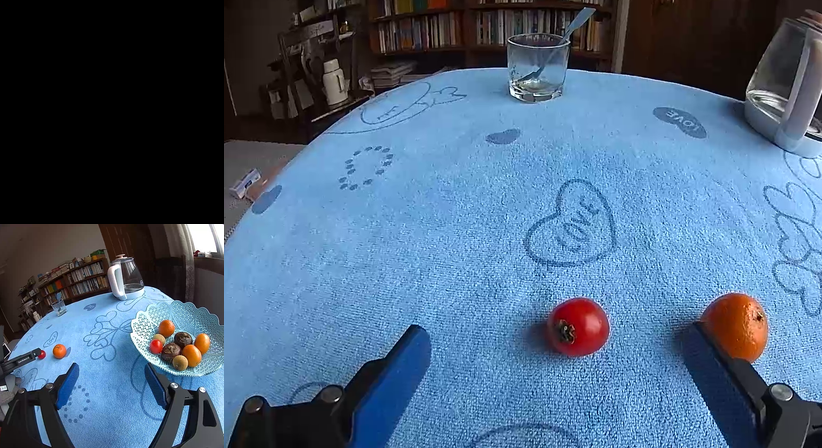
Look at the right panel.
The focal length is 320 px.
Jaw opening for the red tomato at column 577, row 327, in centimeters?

2.9 cm

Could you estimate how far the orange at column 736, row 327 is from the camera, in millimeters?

130 mm

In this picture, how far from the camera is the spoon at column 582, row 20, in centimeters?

28.0 cm

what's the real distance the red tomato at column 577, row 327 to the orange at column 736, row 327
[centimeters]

7.6 cm

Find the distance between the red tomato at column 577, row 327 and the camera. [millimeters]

135 mm

